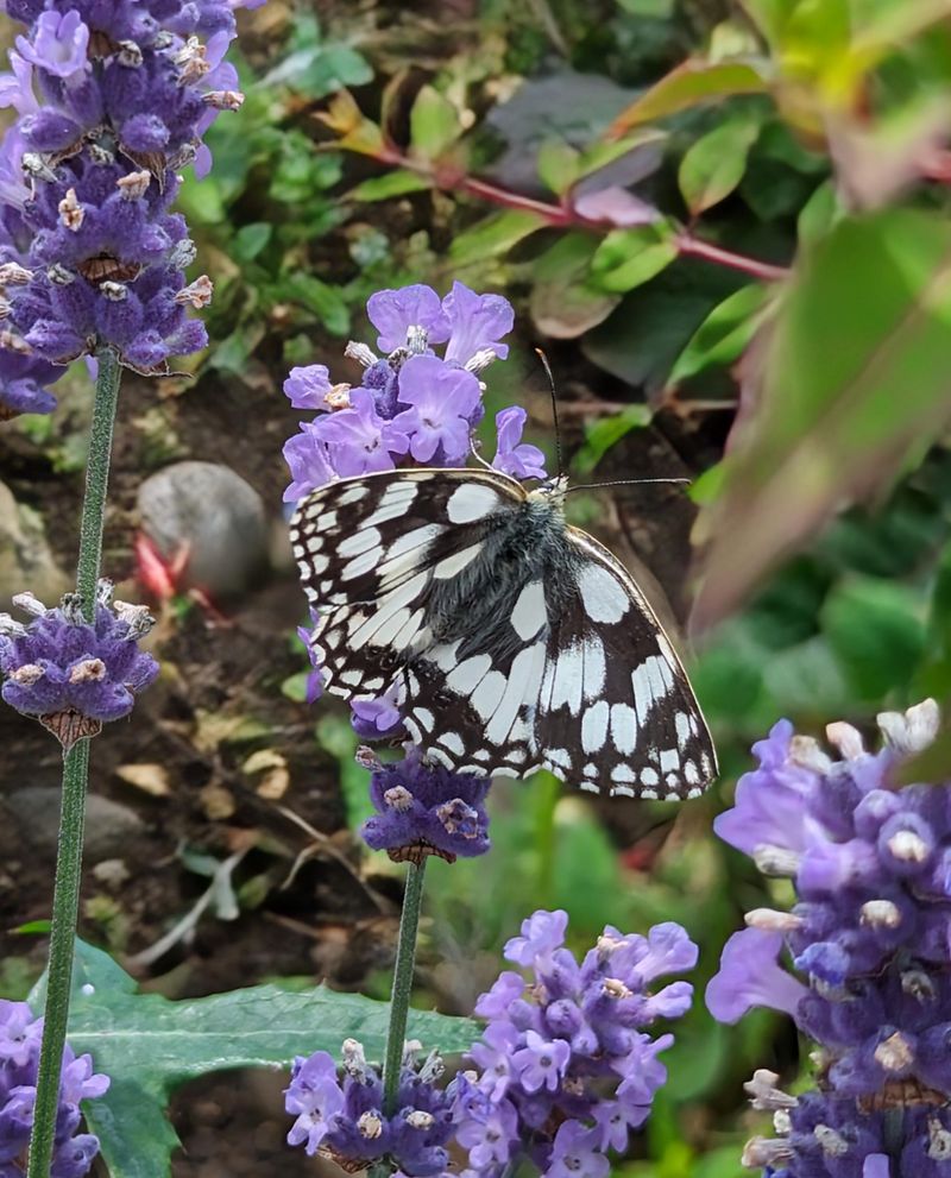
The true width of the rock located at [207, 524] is 2.5 cm.
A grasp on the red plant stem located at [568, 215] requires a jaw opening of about 0.4 cm.
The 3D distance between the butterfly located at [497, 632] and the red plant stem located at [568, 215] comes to 15.2 cm.
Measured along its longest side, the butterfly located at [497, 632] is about 4.6 cm.
